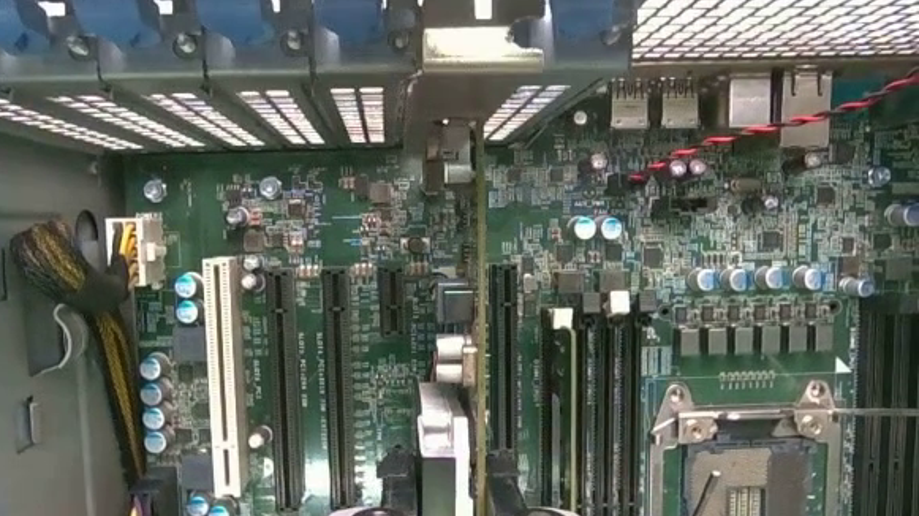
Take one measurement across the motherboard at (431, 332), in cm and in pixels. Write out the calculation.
Real size ≈ 27.6 cm
Endpoints: (138, 321), (857, 349)
Apparent size = √((857 − 138)² + (349 − 321)²) = 720 px
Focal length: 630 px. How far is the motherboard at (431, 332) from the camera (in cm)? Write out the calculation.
Depth = focal length × real size / apparent size = 630 × 27.6 / 720 = 24.1 cm
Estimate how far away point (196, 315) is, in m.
0.222
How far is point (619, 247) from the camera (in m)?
0.234
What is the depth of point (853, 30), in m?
0.168
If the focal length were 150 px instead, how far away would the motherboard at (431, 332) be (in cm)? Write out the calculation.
Depth = focal length × real size / apparent size = 150 × 27.6 / 720 = 5.8 cm
